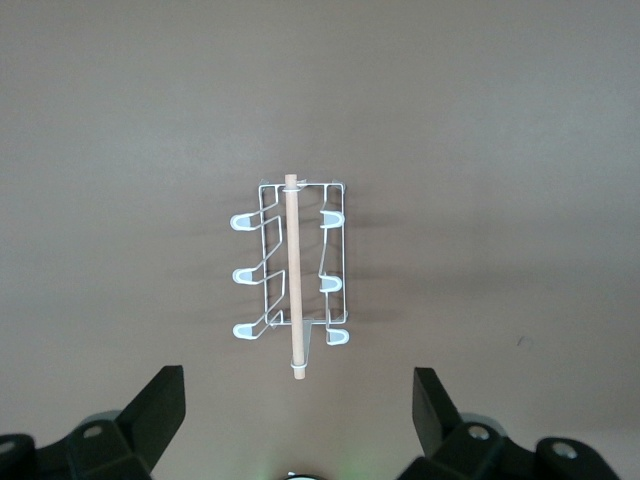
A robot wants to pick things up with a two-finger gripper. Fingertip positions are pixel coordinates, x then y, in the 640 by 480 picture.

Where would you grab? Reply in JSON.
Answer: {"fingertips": [[283, 276], [310, 275]]}

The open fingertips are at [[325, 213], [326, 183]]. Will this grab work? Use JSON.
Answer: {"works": false, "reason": "finger_hits_object"}

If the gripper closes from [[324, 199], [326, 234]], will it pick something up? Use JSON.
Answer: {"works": true}

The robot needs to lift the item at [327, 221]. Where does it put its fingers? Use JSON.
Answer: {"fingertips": [[331, 233], [332, 200]]}

